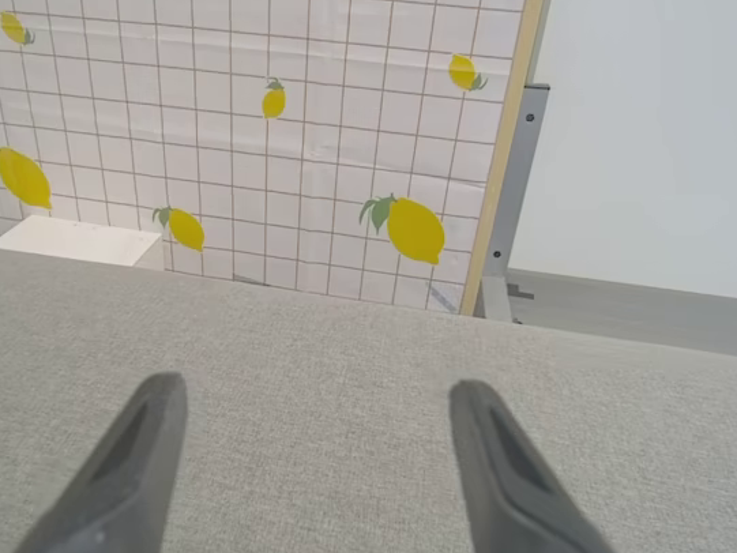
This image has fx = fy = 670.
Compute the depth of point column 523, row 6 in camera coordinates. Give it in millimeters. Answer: Depth: 760mm.
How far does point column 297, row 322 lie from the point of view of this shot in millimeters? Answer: It's 393mm away.
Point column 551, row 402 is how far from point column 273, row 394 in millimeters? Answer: That's roughly 145mm.
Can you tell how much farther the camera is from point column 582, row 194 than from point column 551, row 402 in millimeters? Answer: Point column 582, row 194 sits 660mm further back.
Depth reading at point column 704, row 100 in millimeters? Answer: About 940mm from the camera.
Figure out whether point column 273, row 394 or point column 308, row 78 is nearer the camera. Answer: It's point column 273, row 394.
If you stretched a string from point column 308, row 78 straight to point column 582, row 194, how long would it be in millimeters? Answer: About 443mm, straight-line.
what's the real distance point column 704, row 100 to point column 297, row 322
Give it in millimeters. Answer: My estimate is 768mm.
